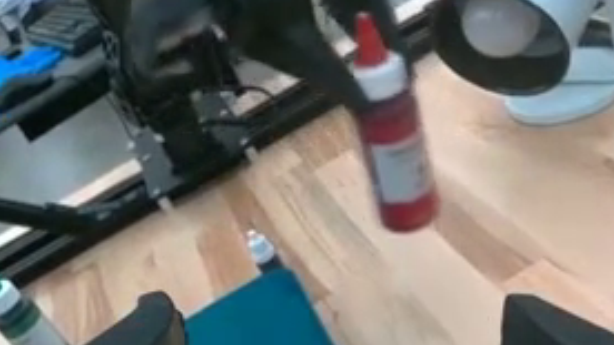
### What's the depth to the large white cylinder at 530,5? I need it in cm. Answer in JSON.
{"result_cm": 51.1}

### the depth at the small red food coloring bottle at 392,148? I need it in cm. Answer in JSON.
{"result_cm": 37.1}

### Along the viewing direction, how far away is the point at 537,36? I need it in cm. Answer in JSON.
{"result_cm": 55.2}

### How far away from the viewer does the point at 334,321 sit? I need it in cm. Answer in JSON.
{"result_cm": 51.3}

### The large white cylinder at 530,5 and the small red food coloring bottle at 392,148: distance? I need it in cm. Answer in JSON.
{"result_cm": 20.6}

